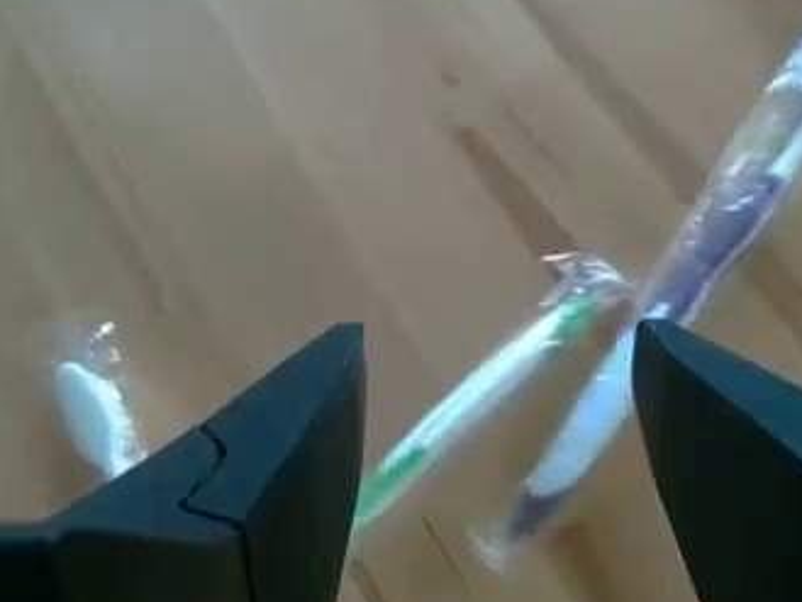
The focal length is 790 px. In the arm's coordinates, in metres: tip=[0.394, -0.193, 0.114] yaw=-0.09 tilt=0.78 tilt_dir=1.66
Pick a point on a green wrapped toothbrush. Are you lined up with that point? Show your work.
Green wrapped toothbrush: pixel (481, 383)
Where the gripper would land if it went straight down: (549, 447)
Offset right in the picture ≈ -0.018 m
Offset up in the picture ≈ 0.017 m
Picture right, in the arm's axes = (cos(yaw), sin(yaw)) = (cos(-0.09), sin(-0.09)) = (0.996, -0.090)
Picture up, in the arm's axes = (-sin(yaw), cos(yaw)) = (0.090, 0.996)
Move = offset right × picture right + offset up × picture up = -0.018 × (0.996, -0.090) + 0.017 × (0.090, 0.996) = (-0.016, 0.019) m
Goal = tip + move = (0.394, -0.193) + (-0.016, 0.019) = (0.378, -0.174) m
Length of the move = √((-0.016)² + 0.019²) = 0.025 m
Lined up (within 0.02 m)? 0.025 ≥ 0.02, so no
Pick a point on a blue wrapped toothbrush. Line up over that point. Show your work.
Blue wrapped toothbrush: pixel (752, 176)
Where the gripper would land if it went straight down: (549, 447)
Offset right in the picture ≈ 0.062 m
Offset up in the picture ≈ 0.074 m
Picture right, in the arm's axes = (cos(yaw), sin(yaw)) = (cos(-0.09), sin(-0.09)) = (0.996, -0.090)
Picture up, in the arm's axes = (-sin(yaw), cos(yaw)) = (0.090, 0.996)
Move = offset right × picture right + offset up × picture up = 0.062 × (0.996, -0.090) + 0.074 × (0.090, 0.996) = (0.068, 0.068) m
Goal = tip + move = (0.394, -0.193) + (0.068, 0.068) = (0.462, -0.125) m
Length of the move = √(0.068² + 0.068²) = 0.096 m
Lined up before the move (within 0.02 m)? 0.096 ≥ 0.02, so no
